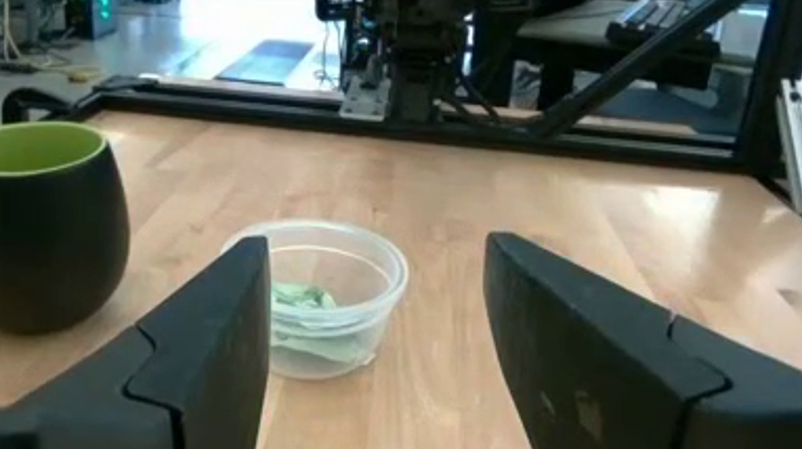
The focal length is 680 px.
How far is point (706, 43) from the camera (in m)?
1.006
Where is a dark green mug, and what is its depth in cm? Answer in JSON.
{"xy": [36, 233], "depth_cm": 35.6}
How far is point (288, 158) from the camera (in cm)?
70.2
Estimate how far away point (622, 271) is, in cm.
50.9
